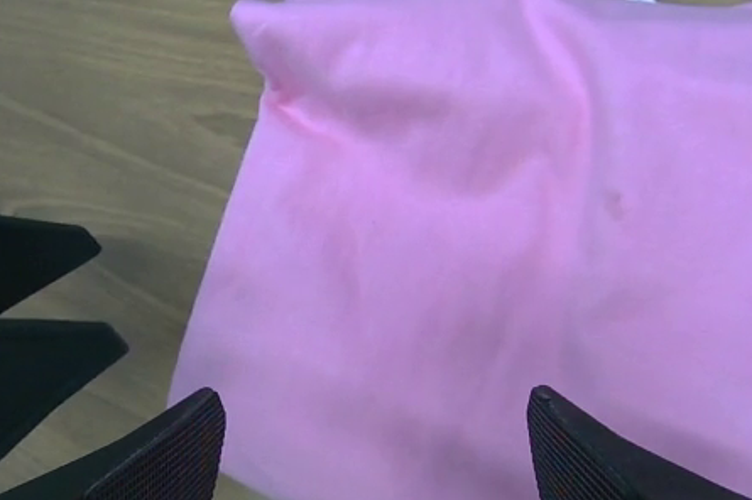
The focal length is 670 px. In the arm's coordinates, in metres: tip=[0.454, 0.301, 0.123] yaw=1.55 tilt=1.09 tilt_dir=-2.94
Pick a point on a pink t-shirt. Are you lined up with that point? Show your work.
Pink t-shirt: at (654, 210)
Where the gripper would land if it went straight down: (470, 409)
Error right in the picture ≈ 0.061 m
Error up in the picture ≈ 0.056 m
Picture right, in the arm's axes = (cos(yaw), sin(yaw)) = (cos(1.55), sin(1.55)) = (0.021, 1.000)
Picture up, in the arm's axes = (-sin(yaw), cos(yaw)) = (-1.000, 0.021)
Move = error right × picture right + error up × picture up = 0.061 × (0.021, 1.000) + 0.056 × (-1.000, 0.021) = (-0.055, 0.062) m
New position = tip + move = (0.454, 0.301) + (-0.055, 0.062) = (0.399, 0.363) m
Distance to move = √((-0.055)² + 0.062²) = 0.083 m
Lined up (within 0.02 m)? 0.083 ≥ 0.02, so no
